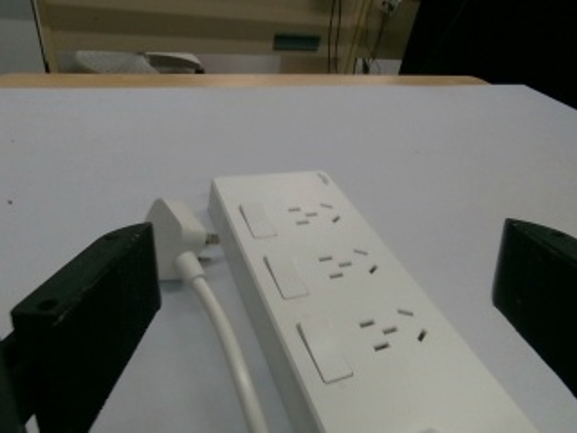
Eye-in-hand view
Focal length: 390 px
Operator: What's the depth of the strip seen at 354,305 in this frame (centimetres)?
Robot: approx. 19.1 centimetres
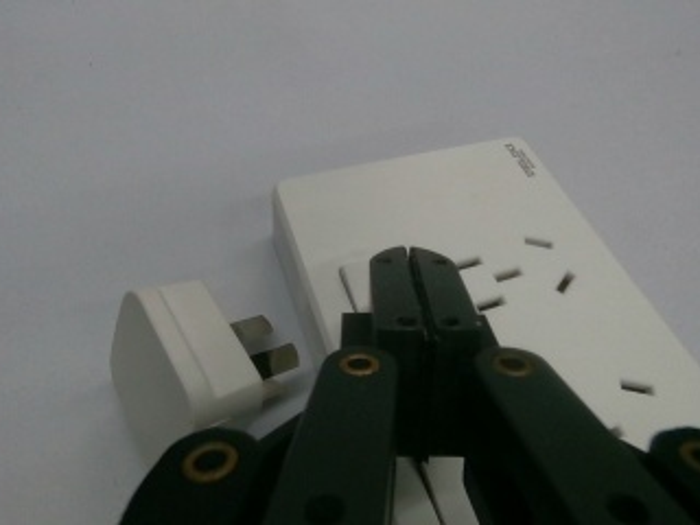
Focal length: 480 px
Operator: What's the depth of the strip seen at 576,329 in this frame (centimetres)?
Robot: approx. 11.7 centimetres
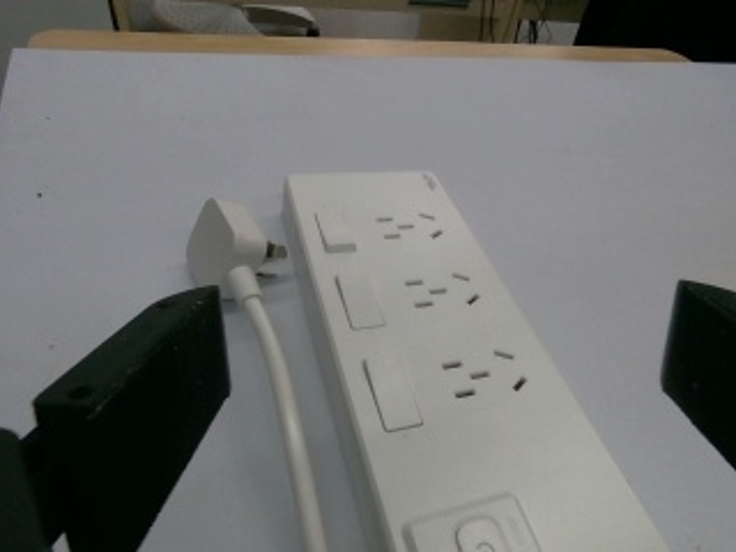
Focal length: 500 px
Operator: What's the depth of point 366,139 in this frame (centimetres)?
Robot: approx. 35.1 centimetres
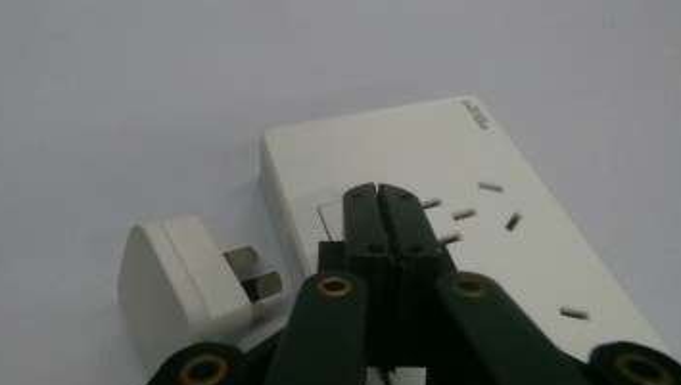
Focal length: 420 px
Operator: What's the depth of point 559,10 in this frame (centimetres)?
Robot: approx. 25.6 centimetres
